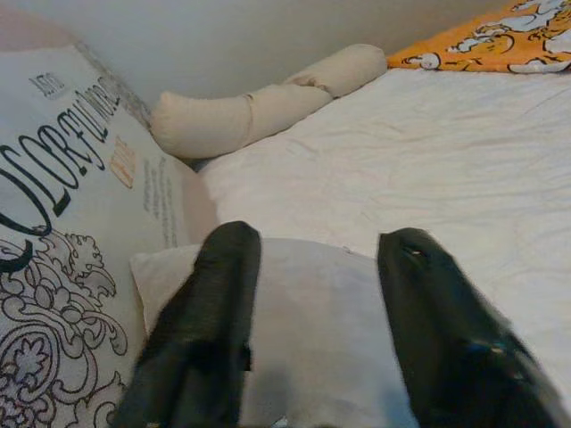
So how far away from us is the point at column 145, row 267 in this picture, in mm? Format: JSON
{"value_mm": 316}
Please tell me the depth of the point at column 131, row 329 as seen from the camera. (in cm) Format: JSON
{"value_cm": 25.0}
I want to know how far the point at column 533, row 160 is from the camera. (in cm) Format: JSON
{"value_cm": 53.5}
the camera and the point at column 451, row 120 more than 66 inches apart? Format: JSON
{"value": false}
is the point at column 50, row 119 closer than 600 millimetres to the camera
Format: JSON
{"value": true}
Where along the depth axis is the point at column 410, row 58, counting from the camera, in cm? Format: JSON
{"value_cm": 108.7}
